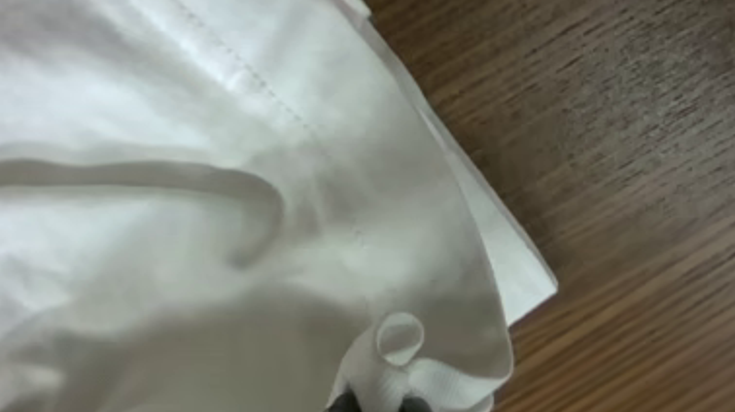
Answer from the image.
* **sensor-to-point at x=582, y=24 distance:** 14cm
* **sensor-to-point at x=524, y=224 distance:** 17cm
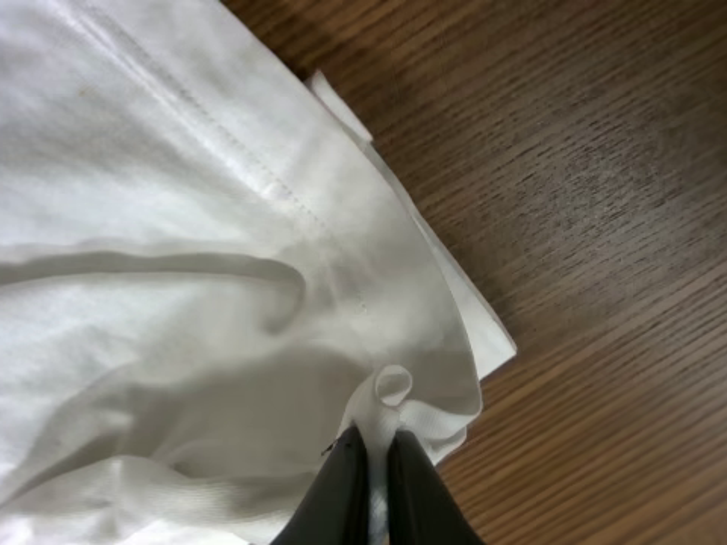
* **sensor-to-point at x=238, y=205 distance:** 14cm
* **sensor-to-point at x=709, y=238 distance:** 17cm
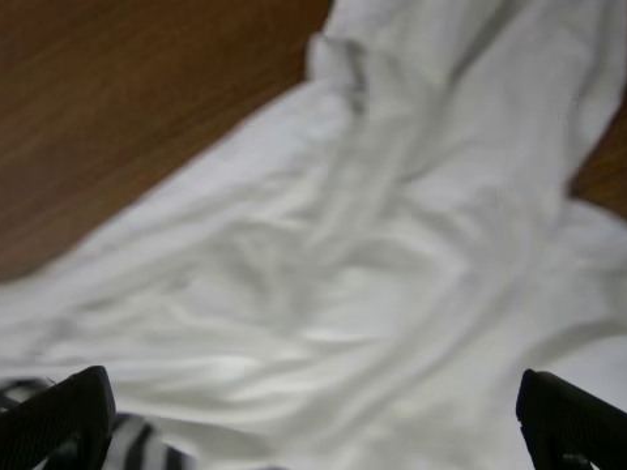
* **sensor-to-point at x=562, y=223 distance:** 22cm
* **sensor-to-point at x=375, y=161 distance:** 26cm
